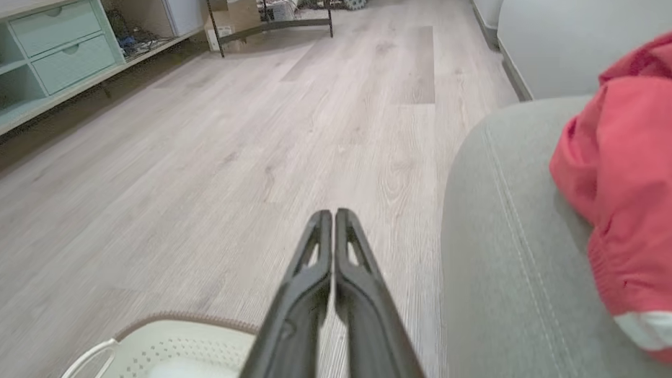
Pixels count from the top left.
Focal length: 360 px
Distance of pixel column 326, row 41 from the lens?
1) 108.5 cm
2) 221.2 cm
2
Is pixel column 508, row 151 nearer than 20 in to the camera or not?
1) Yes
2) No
1
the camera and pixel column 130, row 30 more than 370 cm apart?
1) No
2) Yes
1
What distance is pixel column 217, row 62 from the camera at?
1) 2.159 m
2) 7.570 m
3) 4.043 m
1
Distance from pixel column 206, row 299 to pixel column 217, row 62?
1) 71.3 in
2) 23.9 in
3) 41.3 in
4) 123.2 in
1
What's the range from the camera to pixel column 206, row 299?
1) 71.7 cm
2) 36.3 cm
1
